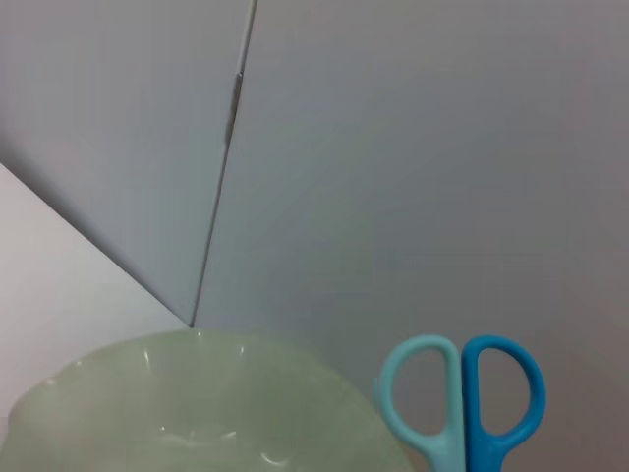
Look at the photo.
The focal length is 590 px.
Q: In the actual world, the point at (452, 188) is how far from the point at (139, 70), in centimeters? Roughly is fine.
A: 28 centimeters
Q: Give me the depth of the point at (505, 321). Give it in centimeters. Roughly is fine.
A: 29 centimeters
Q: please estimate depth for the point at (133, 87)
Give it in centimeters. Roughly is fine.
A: 46 centimeters
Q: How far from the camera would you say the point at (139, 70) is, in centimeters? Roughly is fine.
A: 45 centimeters
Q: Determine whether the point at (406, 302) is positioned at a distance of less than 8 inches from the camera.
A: no
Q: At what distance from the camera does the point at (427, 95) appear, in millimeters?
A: 293 millimeters
